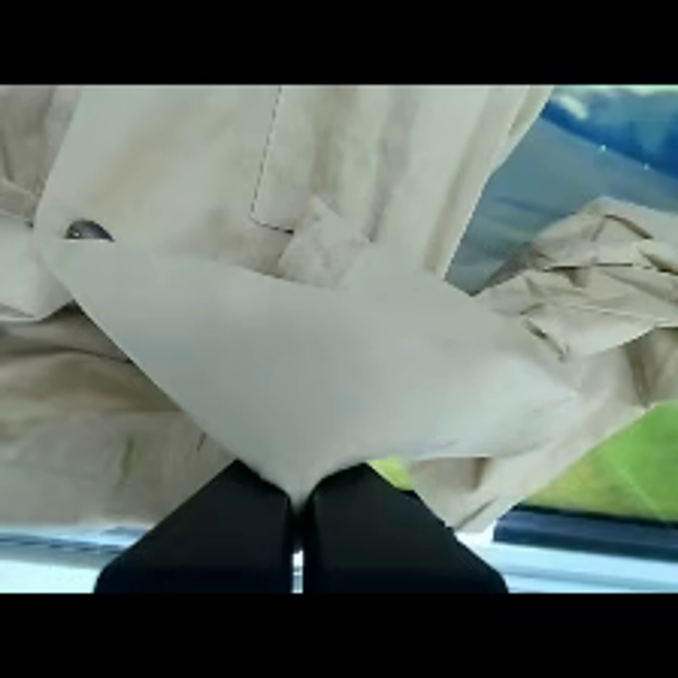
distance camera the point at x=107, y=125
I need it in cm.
roughly 31.5cm
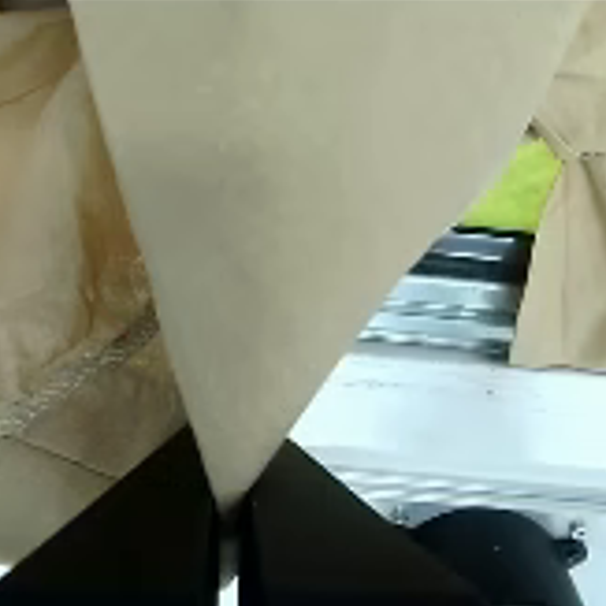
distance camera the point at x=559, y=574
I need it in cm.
roughly 45.3cm
